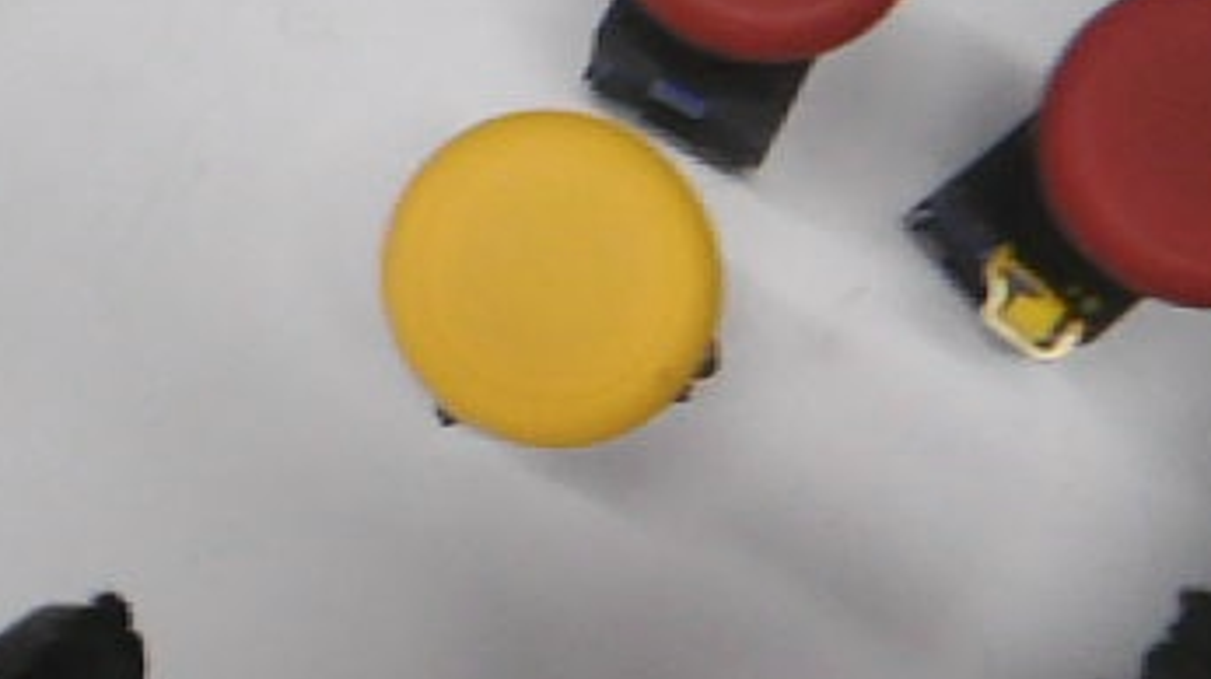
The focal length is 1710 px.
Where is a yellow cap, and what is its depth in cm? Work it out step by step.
Pixel: (551, 250)
Endpoints: (383, 280), (719, 280)
Apparent size = 719 - 383 = 336 px
Actual size ≈ 3.8 cm
Distance = focal length · actual size / apparent size = 1710 · 3.8 / 336 = 19.3 cm
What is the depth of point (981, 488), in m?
0.27
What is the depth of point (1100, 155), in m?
0.20
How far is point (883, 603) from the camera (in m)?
0.26
